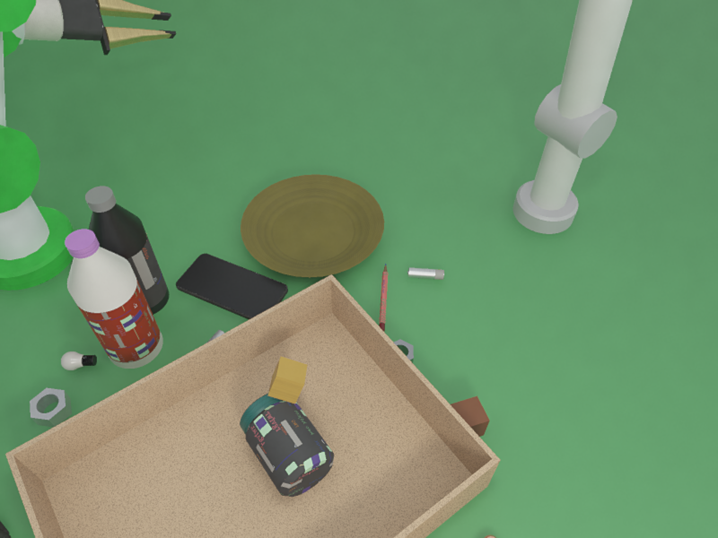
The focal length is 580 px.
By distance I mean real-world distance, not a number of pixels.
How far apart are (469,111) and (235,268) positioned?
55.2 centimetres

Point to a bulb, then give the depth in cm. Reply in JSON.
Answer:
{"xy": [77, 360], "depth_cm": 72.5}

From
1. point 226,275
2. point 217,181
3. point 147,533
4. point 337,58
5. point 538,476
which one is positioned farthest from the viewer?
point 337,58

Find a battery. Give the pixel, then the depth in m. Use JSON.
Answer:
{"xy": [425, 273], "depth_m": 0.828}

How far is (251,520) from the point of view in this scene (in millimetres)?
620

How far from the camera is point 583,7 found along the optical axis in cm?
64.8

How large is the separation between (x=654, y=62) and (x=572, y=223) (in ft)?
1.803

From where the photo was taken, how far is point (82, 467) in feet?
2.149

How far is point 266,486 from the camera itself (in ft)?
2.110

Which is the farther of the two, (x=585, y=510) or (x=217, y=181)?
(x=217, y=181)

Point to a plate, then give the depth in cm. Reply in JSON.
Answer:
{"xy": [312, 225], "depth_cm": 89.9}

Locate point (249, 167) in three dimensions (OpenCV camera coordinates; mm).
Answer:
(-187, -173, 992)

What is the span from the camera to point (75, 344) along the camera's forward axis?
76.2 centimetres

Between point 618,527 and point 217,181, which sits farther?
point 217,181

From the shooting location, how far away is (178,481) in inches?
25.41

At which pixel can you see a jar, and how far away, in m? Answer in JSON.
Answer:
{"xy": [286, 445], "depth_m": 0.603}

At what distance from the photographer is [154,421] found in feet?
2.266

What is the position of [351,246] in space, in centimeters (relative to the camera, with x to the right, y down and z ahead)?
(-1.1, -3.4, 87.0)

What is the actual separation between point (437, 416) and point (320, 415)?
140mm

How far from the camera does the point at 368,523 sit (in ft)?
2.031

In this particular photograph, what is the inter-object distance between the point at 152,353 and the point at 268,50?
29.76 inches
